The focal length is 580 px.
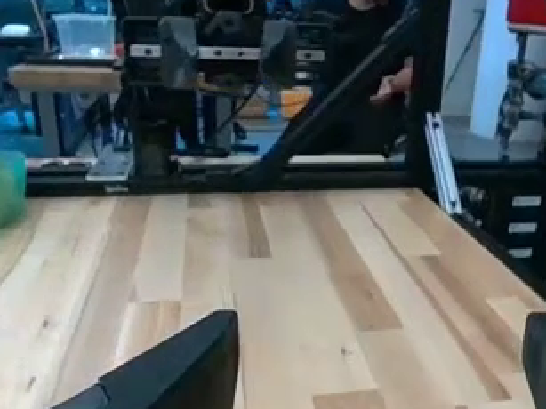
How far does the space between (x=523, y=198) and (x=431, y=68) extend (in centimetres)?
25.3

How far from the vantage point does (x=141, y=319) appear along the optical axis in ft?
1.46

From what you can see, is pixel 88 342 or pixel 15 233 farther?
pixel 15 233

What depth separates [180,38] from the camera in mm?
509

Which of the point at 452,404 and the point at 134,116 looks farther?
the point at 134,116

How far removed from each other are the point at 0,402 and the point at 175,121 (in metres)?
0.47

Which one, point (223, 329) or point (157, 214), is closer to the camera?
point (223, 329)

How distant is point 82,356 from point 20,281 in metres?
0.14

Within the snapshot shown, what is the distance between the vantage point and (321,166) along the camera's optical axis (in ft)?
2.62

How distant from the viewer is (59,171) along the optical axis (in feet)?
2.50

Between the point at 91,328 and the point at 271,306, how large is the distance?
0.441 ft

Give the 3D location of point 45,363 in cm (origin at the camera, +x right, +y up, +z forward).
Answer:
(-15.1, -10.7, 39.4)

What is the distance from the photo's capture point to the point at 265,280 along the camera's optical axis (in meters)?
0.50

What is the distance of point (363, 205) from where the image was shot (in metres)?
0.67

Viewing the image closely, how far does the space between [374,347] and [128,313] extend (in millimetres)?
191

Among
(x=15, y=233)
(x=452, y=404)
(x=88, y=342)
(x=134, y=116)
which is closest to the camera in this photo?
(x=452, y=404)

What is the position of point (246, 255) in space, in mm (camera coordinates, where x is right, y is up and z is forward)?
(-24, -48, 547)

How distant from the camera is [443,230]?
598 millimetres

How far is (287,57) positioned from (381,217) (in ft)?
0.70

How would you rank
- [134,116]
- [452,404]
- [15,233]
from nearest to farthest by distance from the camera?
[452,404] → [15,233] → [134,116]

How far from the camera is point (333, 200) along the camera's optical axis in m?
0.69

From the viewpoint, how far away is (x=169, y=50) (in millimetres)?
513

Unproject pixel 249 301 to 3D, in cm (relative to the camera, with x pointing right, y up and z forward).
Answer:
(-1.8, -7.9, 46.7)
